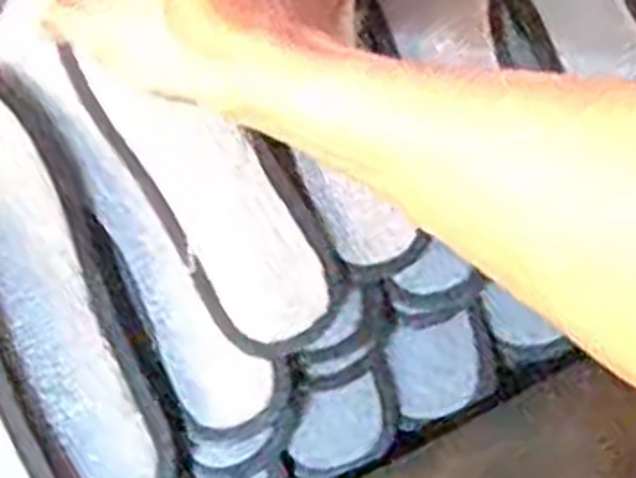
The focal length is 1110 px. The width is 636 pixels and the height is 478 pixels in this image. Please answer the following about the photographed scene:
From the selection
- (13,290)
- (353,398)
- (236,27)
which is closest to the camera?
(236,27)

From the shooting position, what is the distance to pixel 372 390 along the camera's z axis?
1.872ft

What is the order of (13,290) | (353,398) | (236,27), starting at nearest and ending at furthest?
1. (236,27)
2. (13,290)
3. (353,398)

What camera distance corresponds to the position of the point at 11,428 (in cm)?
50.8

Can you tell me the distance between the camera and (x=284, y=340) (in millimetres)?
525

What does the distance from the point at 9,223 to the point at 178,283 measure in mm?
84

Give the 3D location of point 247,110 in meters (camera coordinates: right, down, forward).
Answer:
(-0.026, -0.046, 0.401)

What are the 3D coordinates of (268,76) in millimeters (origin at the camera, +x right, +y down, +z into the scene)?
(-17, -56, 384)

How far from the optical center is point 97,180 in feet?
1.772

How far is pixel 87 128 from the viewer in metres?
0.535

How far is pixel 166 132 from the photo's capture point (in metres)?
0.526

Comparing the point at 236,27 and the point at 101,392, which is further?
the point at 101,392

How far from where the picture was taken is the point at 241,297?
52.9cm

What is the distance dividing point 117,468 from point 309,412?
0.336 feet

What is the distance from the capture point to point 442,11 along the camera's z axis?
57.3 centimetres

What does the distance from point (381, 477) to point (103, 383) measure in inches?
5.96

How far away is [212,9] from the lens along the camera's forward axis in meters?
0.414

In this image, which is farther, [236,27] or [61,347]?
[61,347]

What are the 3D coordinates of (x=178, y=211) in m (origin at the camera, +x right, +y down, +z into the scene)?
(-0.067, -0.013, 0.531)

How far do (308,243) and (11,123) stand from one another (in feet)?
0.502

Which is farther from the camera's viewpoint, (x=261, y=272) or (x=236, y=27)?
(x=261, y=272)

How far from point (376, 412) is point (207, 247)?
4.93 inches
